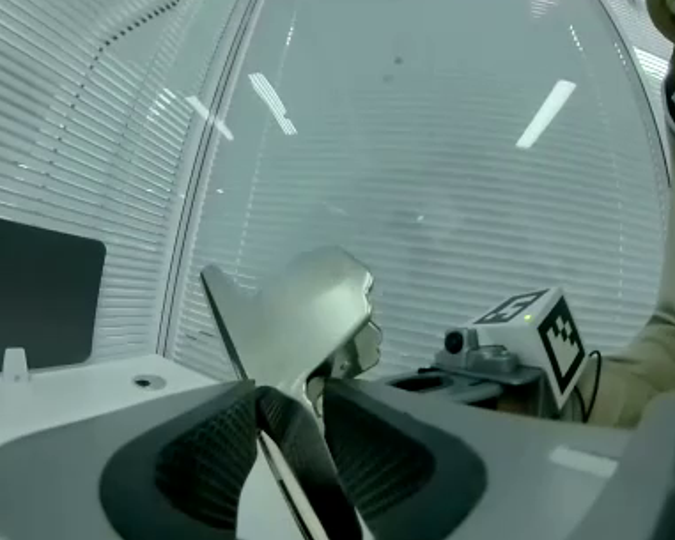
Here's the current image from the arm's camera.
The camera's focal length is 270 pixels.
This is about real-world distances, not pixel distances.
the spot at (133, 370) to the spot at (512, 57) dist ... 114.6 cm
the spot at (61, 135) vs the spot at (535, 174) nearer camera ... the spot at (61, 135)
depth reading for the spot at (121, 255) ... 48.4 cm
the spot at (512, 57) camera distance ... 50.1 cm
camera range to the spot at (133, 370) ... 45.4 cm
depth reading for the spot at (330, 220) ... 57.3 cm
